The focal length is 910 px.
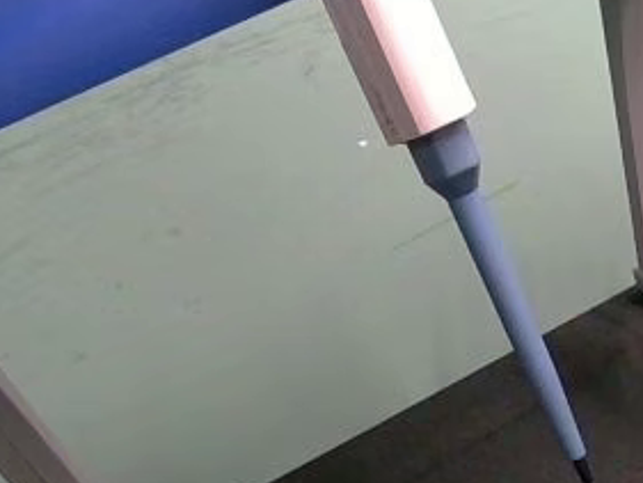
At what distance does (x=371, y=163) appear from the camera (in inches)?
27.94

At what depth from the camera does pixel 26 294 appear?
0.663 metres

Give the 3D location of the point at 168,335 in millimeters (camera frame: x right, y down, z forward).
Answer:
(-116, 72, 703)

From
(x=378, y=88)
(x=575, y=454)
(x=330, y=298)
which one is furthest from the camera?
(x=330, y=298)

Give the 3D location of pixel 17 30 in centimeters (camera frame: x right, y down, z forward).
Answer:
(-7.7, -5.4, 23.8)

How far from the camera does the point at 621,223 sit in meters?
0.791

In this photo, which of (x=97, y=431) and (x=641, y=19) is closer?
(x=641, y=19)

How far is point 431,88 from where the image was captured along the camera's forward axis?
8.72 inches

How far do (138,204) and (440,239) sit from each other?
0.807 ft

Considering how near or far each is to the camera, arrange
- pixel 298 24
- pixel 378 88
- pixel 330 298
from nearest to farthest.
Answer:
1. pixel 378 88
2. pixel 298 24
3. pixel 330 298

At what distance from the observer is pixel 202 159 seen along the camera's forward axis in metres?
0.671

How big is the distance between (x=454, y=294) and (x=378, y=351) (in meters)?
0.081

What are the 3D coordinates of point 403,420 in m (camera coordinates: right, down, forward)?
(0.039, 0.083, 0.419)

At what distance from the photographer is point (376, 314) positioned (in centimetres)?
74.9

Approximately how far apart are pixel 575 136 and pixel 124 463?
0.457 m

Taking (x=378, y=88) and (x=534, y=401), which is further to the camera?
(x=534, y=401)

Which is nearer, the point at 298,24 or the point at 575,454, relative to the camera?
the point at 575,454

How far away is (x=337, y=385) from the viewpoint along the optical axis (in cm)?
75.7

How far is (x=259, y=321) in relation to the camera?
720 mm

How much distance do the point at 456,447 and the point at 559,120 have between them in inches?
16.99

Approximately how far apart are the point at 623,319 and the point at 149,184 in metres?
0.375

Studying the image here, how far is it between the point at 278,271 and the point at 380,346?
0.115 metres

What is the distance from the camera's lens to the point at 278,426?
0.753 m
